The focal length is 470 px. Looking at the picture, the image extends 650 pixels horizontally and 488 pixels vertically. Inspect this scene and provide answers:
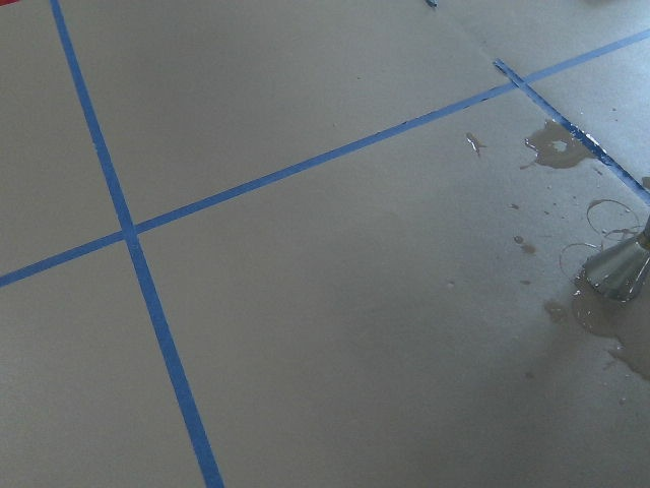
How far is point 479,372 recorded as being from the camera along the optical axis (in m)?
0.322

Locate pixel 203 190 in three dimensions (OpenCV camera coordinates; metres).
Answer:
(-0.106, -0.049, 0.409)

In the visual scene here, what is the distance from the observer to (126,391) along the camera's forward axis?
318 millimetres

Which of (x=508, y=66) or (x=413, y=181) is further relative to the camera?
(x=508, y=66)

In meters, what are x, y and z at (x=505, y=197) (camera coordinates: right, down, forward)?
(0.153, -0.042, 0.402)

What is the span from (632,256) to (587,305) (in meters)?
0.046

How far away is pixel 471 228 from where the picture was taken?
385 millimetres

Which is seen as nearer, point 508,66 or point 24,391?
point 24,391

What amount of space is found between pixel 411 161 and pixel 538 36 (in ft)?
0.794

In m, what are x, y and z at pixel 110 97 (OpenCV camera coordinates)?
(-0.216, -0.150, 0.474)

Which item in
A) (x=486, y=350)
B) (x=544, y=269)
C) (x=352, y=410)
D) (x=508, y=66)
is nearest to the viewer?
(x=352, y=410)

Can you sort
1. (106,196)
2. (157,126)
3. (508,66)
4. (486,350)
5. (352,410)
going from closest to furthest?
(352,410), (486,350), (106,196), (157,126), (508,66)

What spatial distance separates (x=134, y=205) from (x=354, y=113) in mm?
220

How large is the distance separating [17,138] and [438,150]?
395 millimetres

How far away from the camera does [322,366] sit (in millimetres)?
326

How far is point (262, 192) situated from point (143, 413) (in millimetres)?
195

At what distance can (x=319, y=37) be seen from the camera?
0.523m

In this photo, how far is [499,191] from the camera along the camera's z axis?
1.329 ft

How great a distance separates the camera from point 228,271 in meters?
0.366

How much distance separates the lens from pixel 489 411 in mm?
308

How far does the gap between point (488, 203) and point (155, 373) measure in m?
0.291

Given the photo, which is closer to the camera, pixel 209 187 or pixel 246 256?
pixel 246 256

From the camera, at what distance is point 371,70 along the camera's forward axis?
492mm
